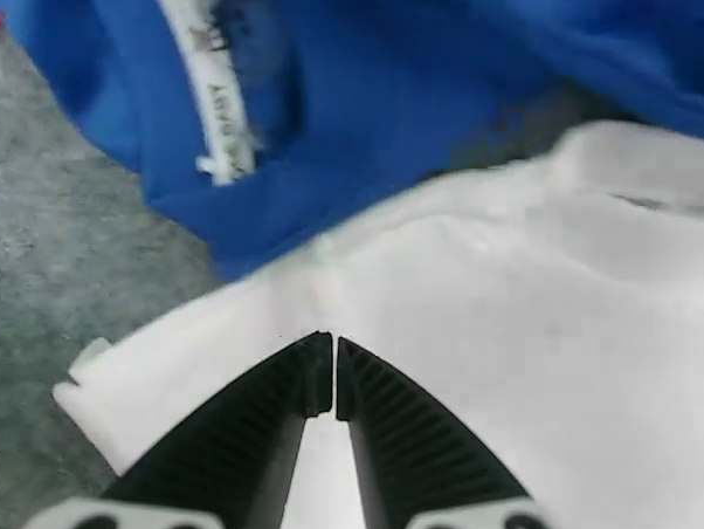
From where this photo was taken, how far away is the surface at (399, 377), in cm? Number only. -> 11.5
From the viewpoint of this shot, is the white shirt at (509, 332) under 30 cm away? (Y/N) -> Y
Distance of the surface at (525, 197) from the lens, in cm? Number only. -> 14.5
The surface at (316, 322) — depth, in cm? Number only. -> 15.3
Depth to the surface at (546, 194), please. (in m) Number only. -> 0.145
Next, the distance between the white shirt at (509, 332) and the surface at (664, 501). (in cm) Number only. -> 9.1
